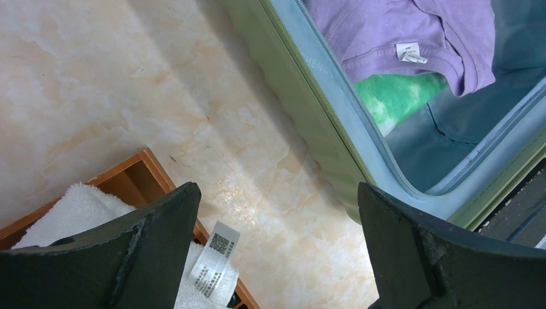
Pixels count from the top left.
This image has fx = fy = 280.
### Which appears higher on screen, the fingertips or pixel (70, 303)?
The fingertips

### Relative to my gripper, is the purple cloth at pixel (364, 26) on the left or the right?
Right

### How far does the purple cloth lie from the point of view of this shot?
27.0 cm

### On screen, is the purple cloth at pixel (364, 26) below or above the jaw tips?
Above

